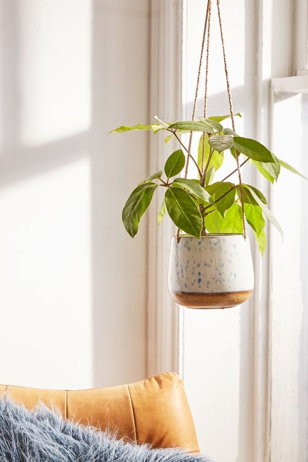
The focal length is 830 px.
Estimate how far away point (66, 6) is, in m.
1.88
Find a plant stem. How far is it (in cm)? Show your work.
Location: (186, 150)
Opposite edges: (168, 128), (201, 175)
Span in the image = √((201 − 168)² + (175 − 128)²) = 57 px
Real span ≈ 11.0 cm
Distance = focal length × real span ÷ span in the image = 830 × 11.0 ÷ 57 = 160.2 cm
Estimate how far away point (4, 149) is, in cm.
181.8
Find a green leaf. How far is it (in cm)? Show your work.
Location: (267, 212)
Opposite edges: (249, 186), (283, 239)
Span in the image = √((283 − 249)² + (239 − 186)²) = 63 px
Real span ≈ 11.7 cm
Distance = focal length × real span ÷ span in the image = 830 × 11.7 ÷ 63 = 154.1 cm
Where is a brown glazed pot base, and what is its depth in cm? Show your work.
Location: (211, 299)
Opposite edges: (174, 300), (250, 295)
Span in the image = √((250 − 174)² + (300 − 295)²) = 76 px
Real span ≈ 14.2 cm
Distance = focal length × real span ÷ span in the image = 830 × 14.2 ÷ 76 = 155.1 cm
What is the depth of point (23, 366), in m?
1.86
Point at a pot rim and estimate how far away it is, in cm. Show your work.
Location: (210, 235)
Opposite edges: (172, 236), (243, 234)
Span in the image = √((243 − 172)² + (236 − 234)²) = 71 px
Real span ≈ 13.5 cm
Distance = focal length × real span ÷ span in the image = 830 × 13.5 ÷ 71 = 157.8 cm
